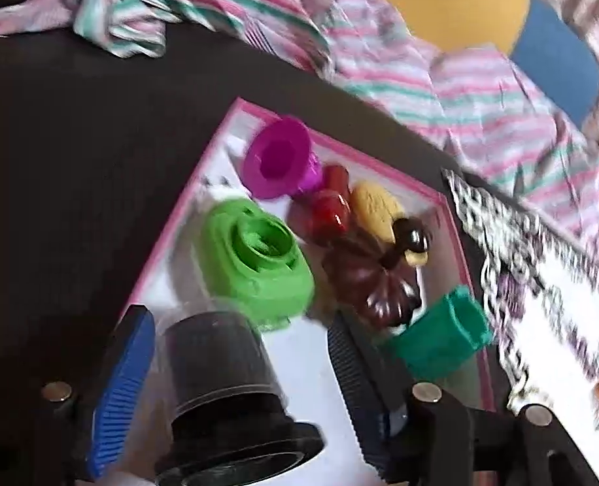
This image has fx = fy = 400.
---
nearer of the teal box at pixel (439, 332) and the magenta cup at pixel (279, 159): The teal box.
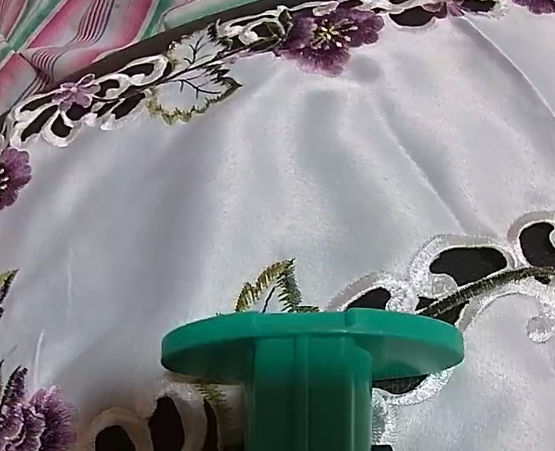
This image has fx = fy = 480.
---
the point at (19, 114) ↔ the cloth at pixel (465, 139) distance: 23 cm.
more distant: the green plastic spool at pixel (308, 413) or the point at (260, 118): The point at (260, 118).
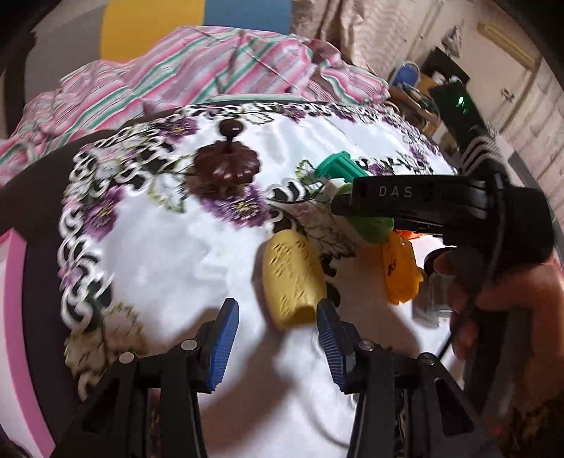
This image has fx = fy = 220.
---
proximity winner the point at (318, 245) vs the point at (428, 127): The point at (318, 245).
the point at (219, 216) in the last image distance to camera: 18 cm.
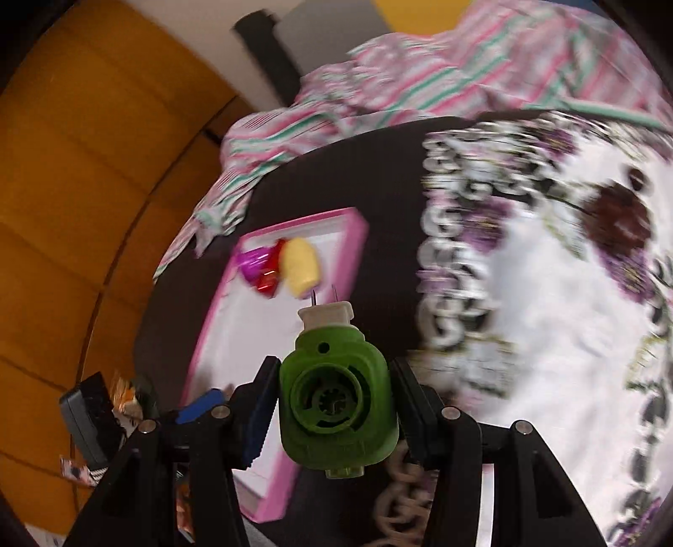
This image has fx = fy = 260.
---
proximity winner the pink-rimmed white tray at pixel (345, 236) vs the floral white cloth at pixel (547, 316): The floral white cloth.
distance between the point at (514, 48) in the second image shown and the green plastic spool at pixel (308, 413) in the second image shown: 19 cm.
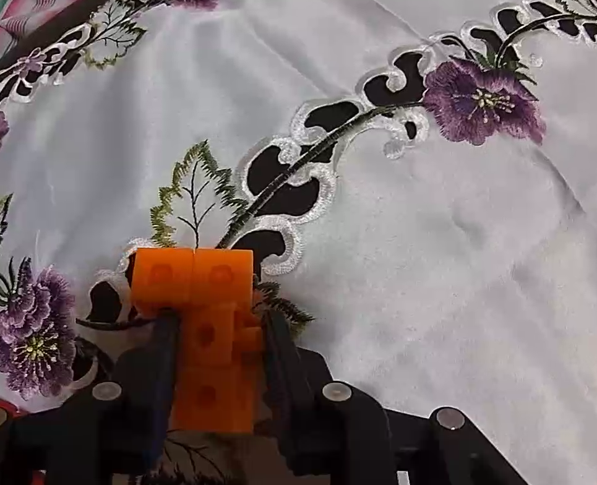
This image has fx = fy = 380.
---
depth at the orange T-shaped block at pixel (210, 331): 11 cm.
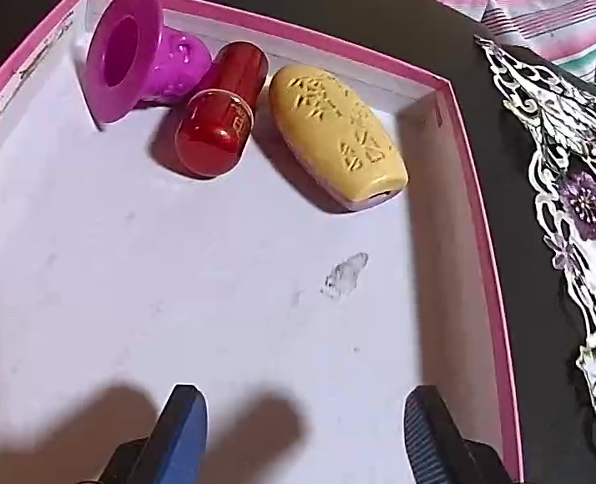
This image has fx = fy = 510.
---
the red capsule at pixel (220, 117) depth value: 18 cm.
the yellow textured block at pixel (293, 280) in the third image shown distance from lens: 14 cm.
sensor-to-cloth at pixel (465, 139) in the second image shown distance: 17 cm.
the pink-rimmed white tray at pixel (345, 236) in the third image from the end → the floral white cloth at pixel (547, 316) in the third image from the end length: 17 cm.
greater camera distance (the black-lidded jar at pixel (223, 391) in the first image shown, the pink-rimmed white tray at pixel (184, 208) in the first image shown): The pink-rimmed white tray.
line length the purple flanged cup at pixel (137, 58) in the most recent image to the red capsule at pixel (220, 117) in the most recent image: 4 cm.
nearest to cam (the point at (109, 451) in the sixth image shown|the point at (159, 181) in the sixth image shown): The point at (109, 451) in the sixth image shown.
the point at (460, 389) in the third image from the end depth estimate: 15 cm.
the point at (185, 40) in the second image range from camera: 25 cm.
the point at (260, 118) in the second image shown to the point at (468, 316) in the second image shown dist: 12 cm.
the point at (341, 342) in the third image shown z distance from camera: 8 cm.
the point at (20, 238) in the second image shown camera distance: 19 cm.
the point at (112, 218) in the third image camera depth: 15 cm.
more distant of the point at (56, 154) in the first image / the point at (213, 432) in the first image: The point at (56, 154) in the first image.
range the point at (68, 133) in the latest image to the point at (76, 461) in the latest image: 12 cm.
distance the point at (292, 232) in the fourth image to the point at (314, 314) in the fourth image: 20 cm.
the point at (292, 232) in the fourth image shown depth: 30 cm.
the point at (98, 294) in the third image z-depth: 12 cm.
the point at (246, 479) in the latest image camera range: 13 cm.
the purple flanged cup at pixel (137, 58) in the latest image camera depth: 17 cm.
